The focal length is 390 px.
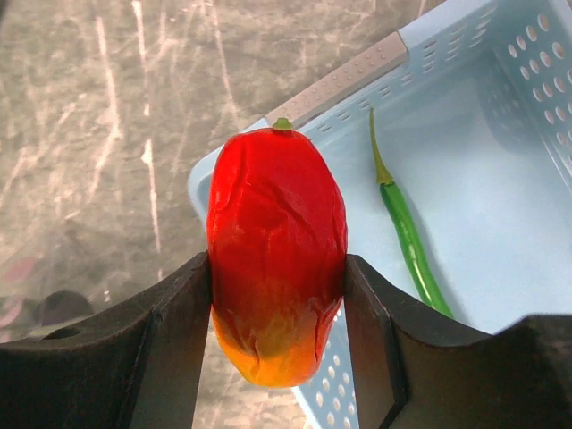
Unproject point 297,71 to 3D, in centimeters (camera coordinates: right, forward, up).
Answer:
(0.8, 28.7, 10.6)

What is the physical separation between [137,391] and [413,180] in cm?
23.7

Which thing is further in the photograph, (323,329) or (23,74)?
(23,74)

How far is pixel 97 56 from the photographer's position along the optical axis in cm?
33.7

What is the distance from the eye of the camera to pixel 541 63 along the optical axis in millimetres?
200

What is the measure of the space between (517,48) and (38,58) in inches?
15.28

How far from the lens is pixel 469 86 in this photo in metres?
0.252

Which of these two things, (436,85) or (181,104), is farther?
(181,104)

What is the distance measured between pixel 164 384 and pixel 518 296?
255 mm

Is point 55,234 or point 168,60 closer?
point 168,60

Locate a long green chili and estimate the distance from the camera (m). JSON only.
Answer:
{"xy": [410, 241], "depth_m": 0.265}

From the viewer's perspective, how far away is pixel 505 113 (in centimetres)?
24.8

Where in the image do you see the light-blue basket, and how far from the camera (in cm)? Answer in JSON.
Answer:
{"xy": [526, 134], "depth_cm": 24.6}

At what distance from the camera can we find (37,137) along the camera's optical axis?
37.0 cm

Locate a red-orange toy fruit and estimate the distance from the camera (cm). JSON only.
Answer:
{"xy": [276, 255], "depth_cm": 12.4}

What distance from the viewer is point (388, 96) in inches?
10.10

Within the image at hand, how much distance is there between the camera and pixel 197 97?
1.031 ft

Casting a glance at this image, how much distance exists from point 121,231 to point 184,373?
0.921 ft

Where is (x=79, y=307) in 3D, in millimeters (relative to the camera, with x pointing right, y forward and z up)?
(-170, 322, -76)

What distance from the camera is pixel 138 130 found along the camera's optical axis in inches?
13.21
